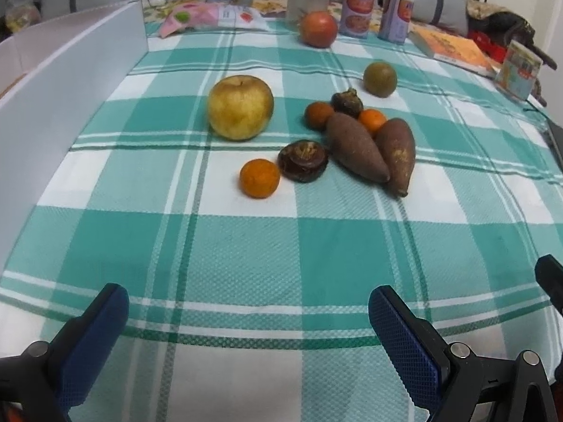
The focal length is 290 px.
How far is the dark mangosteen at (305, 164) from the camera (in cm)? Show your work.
Actual size ~ 3.7 cm
Endpoints: (293, 142), (314, 179)
Apparent size = sqrt((314 - 293)**2 + (179 - 142)**2) = 43 px
Depth = focal length * actual size / apparent size = 290 * 3.7 / 43 = 25.0 cm
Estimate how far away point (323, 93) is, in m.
0.34
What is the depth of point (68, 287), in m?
0.18
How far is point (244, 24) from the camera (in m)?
0.49
